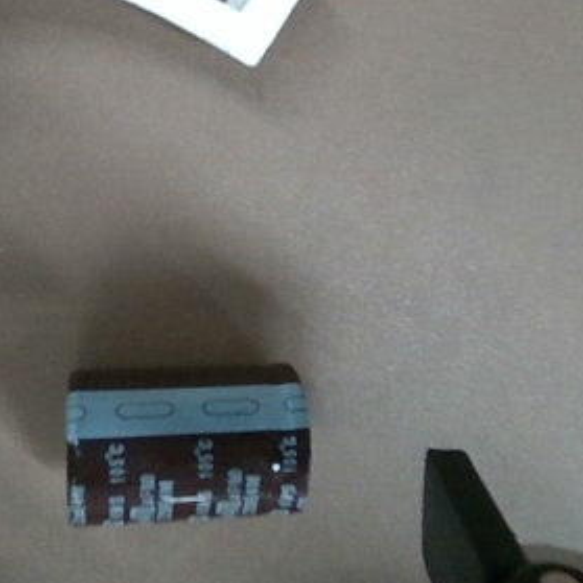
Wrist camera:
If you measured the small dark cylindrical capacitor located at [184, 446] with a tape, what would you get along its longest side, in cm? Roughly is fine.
4 centimetres
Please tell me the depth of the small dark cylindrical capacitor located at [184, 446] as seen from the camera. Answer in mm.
143 millimetres
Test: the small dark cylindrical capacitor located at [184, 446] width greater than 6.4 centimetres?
no
